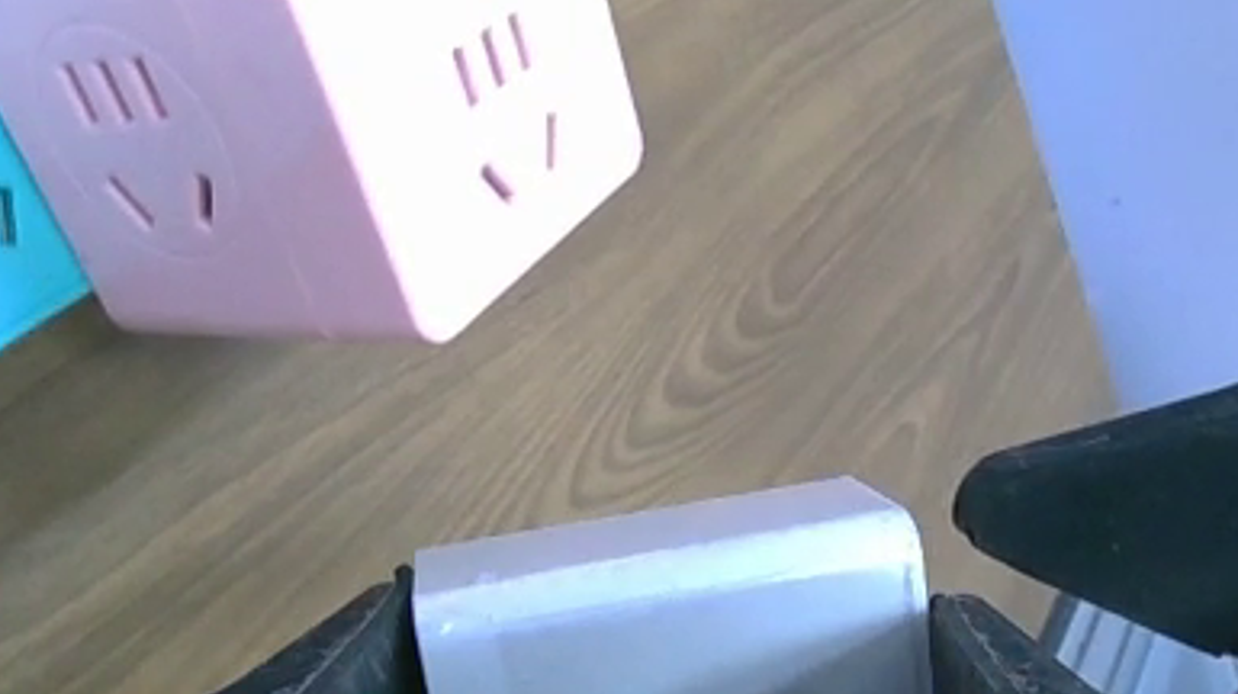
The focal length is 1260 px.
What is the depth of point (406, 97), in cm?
14.6
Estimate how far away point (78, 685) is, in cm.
19.7
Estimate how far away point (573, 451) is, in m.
0.297
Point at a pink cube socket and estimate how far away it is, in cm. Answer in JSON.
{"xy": [291, 43], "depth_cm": 13.4}
